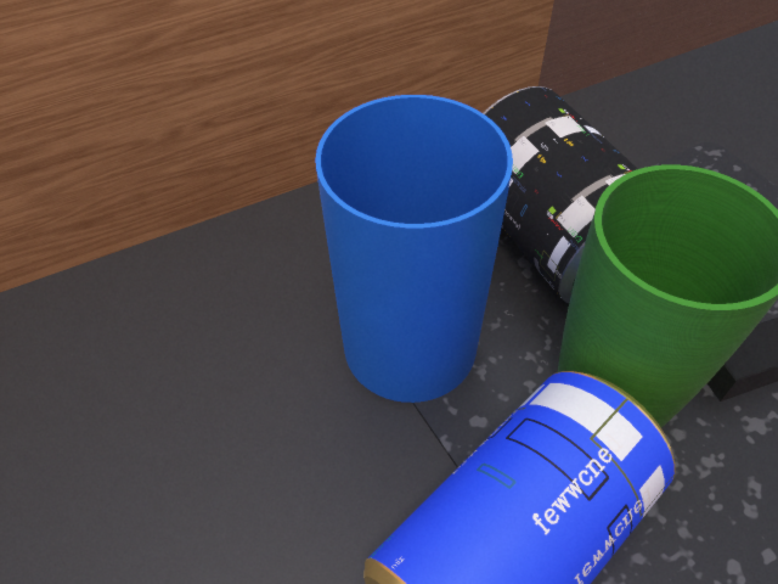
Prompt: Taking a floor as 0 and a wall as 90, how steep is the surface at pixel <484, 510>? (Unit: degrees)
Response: 16°.

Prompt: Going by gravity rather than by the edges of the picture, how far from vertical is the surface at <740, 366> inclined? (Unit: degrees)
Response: 90°.

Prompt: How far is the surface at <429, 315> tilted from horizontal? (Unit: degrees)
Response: 89°.

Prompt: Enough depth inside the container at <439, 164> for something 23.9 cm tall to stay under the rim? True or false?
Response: False.

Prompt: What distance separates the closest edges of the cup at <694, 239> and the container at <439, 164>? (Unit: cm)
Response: 3.5 cm.

